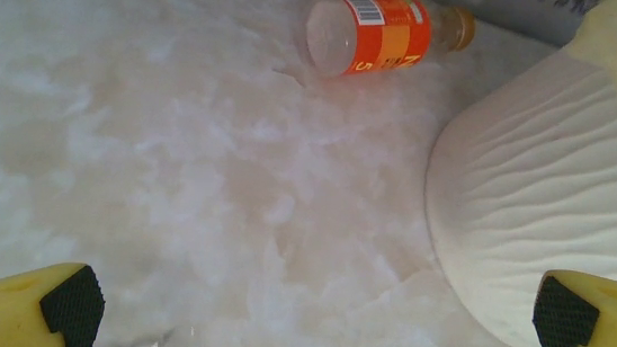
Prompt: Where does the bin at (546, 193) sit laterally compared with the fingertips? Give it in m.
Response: 0.127 m right.

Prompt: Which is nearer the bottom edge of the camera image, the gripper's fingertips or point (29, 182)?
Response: The gripper's fingertips.

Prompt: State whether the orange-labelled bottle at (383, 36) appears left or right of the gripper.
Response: Right.

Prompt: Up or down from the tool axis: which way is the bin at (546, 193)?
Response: Down.

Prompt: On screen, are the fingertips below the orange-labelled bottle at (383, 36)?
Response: Yes.

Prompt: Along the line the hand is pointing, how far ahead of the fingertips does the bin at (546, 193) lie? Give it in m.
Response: About 0.134 m.

